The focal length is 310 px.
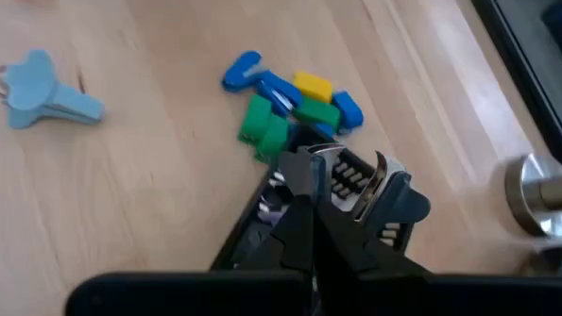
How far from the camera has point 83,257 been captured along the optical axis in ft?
0.631

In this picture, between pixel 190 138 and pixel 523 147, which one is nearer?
pixel 190 138

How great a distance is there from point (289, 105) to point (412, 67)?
0.176 m

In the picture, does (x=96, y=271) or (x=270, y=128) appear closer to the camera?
(x=96, y=271)

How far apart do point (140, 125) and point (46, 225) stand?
0.281 feet

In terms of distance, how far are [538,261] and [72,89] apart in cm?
44.3

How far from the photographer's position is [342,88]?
30.0 centimetres

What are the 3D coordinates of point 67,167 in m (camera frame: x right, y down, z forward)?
(-0.141, 0.006, 0.202)

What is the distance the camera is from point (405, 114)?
0.322 m

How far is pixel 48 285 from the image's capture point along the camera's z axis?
0.599 ft

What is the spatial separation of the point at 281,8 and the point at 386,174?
22.5 cm

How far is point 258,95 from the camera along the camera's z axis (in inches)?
9.81

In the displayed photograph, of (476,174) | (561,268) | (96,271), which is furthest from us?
(476,174)

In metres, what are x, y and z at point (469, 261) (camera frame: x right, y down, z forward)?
(0.189, 0.104, 0.301)

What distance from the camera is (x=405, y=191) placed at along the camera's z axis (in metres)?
0.143

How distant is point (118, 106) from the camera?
223 millimetres

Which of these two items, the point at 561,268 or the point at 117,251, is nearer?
the point at 117,251

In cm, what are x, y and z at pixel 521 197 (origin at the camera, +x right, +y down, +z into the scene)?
(27.0, 4.4, 33.7)

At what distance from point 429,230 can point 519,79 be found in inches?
11.04

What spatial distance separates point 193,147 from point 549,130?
1.495ft

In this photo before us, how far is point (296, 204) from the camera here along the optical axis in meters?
0.096

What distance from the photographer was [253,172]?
0.246 metres

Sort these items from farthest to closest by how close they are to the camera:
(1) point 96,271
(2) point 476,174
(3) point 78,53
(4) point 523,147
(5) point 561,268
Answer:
1. (4) point 523,147
2. (2) point 476,174
3. (5) point 561,268
4. (3) point 78,53
5. (1) point 96,271
